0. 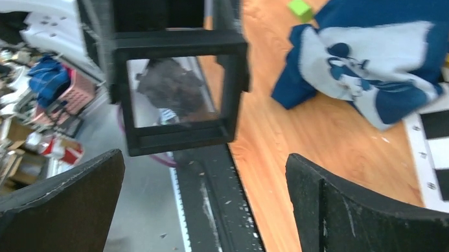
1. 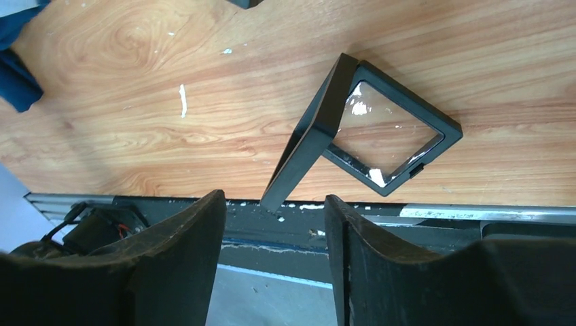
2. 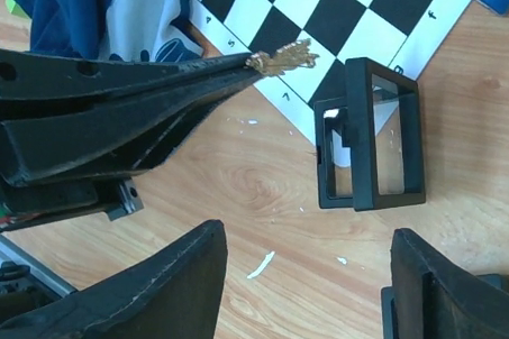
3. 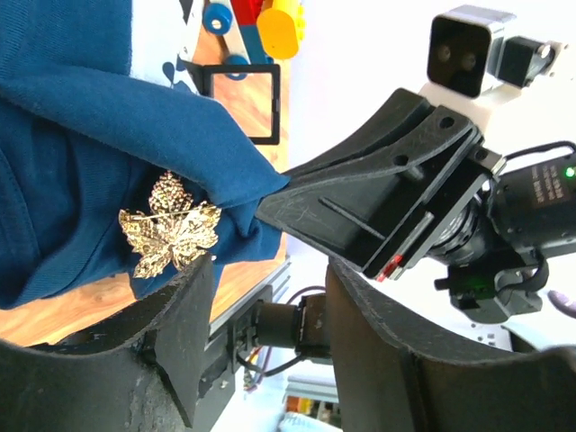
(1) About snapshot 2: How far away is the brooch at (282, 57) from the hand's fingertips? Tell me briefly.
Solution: Measured at the fingertips, my distance to the brooch at (282, 57) is 12.1cm.
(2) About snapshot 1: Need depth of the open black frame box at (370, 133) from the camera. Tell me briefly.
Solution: The open black frame box at (370, 133) sits 19.0cm from the camera.
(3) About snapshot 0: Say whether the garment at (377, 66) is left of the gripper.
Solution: no
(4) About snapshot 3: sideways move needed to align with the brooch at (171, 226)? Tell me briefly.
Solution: Measured sideways from the fingers, the position of the brooch at (171, 226) is 4.0cm left.
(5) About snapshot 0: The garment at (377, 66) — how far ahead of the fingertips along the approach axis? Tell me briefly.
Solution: The axial distance from the jaws to the garment at (377, 66) is 19.9cm.
